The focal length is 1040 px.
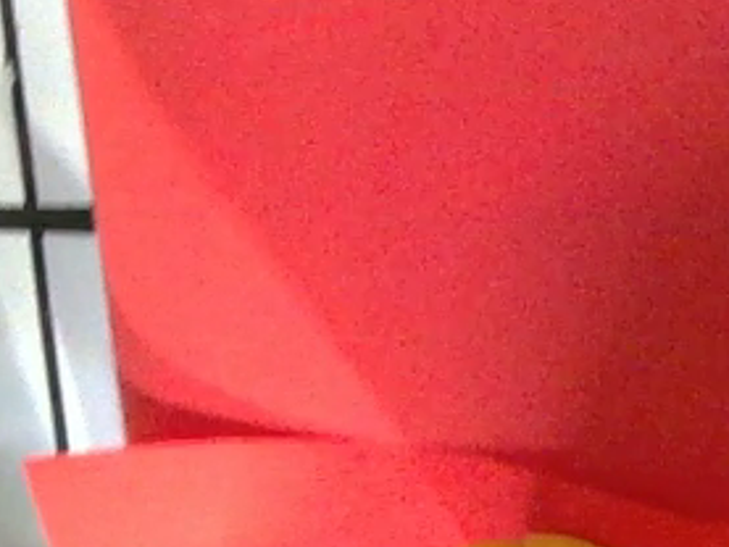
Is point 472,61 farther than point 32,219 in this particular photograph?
No

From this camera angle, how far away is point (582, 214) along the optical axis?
85 millimetres

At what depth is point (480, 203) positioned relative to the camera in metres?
0.093

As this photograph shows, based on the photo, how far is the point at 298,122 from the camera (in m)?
0.109

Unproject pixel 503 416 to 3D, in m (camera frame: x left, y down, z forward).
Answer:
(-0.013, 0.013, 0.095)

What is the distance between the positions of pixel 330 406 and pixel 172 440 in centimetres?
3.2

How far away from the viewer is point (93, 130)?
0.138 metres

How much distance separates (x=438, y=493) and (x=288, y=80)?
45mm

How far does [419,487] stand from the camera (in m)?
0.105

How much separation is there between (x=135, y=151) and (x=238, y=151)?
2.1cm

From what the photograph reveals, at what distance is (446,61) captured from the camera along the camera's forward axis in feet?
0.305

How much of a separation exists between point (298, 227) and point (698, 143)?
0.157 ft

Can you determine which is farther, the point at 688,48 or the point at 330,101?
the point at 330,101

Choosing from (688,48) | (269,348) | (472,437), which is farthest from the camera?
(269,348)

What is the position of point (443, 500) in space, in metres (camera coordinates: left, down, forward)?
(-0.008, 0.022, 0.103)

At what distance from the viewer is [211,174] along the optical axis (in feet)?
0.398

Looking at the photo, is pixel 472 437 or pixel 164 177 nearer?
pixel 472 437

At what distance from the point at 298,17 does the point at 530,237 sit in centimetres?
3.5

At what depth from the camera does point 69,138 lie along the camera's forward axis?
0.472ft

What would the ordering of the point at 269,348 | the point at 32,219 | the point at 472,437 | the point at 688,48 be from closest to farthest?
the point at 688,48 < the point at 472,437 < the point at 269,348 < the point at 32,219

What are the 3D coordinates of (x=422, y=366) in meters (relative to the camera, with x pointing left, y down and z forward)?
(-0.006, 0.009, 0.102)

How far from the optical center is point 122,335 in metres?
0.142
